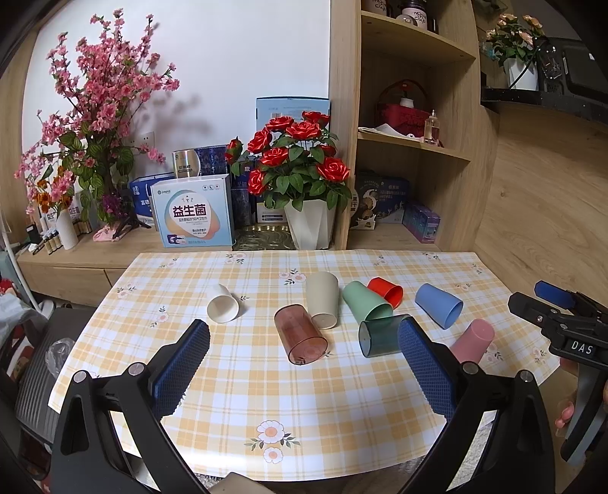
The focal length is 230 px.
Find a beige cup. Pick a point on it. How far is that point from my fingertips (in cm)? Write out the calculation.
Where the fingertips would meet: at (301, 313), depth ≈ 13.1 cm
Beige cup: at (322, 285), depth ≈ 46.6 cm
Ahead = object depth − fingertip depth = 46.6 − 13.1 = 33.5 cm
Right of the fingertips ≈ 4.0 cm
Down from the fingertips ≈ 3.1 cm
Straight-line distance = √(ahead² + right² + down²) = √(33.5² + 4.0² + 3.1²) = 33.9 cm
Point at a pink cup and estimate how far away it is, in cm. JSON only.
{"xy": [471, 345], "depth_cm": 29.0}
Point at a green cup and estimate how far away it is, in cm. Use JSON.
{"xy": [364, 302], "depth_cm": 43.1}
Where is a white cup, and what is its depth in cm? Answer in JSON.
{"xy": [222, 306], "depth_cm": 44.5}
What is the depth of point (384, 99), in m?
0.72
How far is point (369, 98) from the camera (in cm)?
74.6
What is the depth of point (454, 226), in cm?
70.5
